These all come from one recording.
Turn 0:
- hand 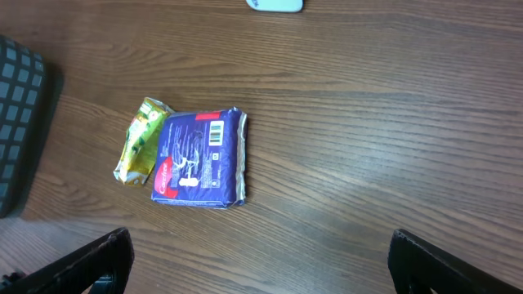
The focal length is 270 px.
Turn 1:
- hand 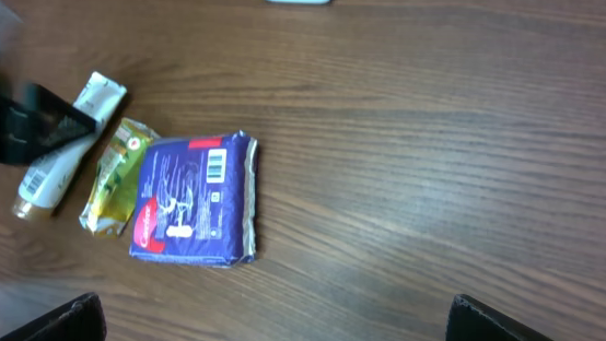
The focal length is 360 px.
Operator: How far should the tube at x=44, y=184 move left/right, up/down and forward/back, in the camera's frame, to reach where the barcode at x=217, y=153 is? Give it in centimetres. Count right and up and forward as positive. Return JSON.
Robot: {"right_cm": 23.0, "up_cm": 3.0, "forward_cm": -9.3}
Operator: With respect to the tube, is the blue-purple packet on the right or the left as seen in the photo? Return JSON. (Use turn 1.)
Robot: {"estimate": "right"}
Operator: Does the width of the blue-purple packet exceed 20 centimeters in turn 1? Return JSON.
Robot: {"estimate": false}
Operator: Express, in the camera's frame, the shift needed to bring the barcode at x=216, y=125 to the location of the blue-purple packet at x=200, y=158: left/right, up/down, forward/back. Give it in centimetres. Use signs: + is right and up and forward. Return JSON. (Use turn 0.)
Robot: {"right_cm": -2.1, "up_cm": -4.2, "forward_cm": -0.1}
